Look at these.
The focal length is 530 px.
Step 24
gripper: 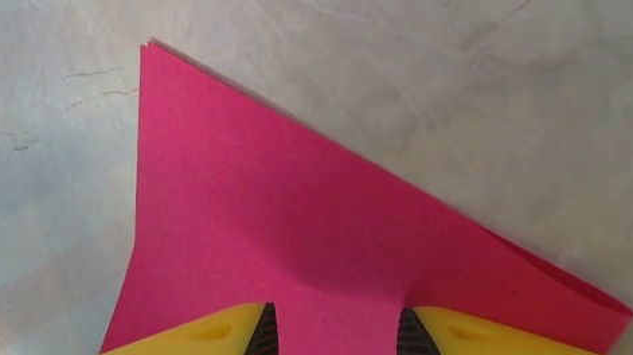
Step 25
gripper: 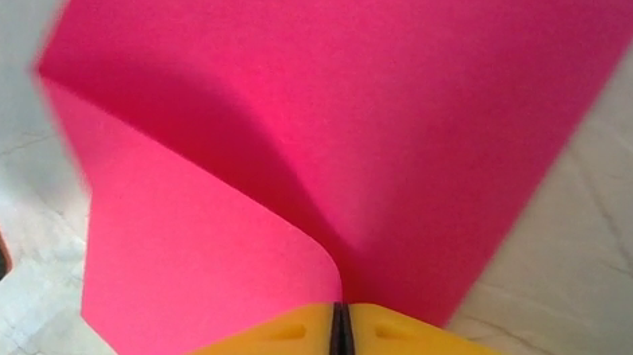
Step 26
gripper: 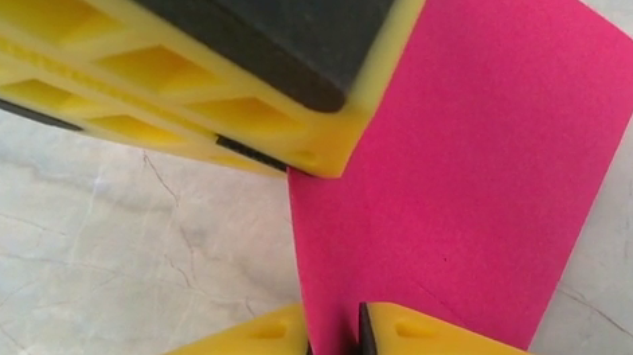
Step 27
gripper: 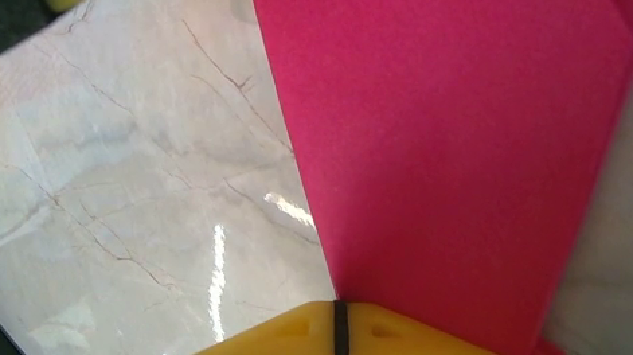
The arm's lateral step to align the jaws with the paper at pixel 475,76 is 1.6 cm to the right.
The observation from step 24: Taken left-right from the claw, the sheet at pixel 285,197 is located 1.0 cm to the left.
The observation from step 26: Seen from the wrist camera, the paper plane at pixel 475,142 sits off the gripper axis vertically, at 0.8 cm up.
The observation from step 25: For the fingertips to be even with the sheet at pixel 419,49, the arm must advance 0.8 cm.
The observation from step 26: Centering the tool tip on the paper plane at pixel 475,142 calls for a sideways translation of 3.5 cm to the right.
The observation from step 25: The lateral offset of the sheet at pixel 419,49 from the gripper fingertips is 1.1 cm to the right.
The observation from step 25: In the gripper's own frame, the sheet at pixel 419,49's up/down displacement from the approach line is 4.9 cm up.
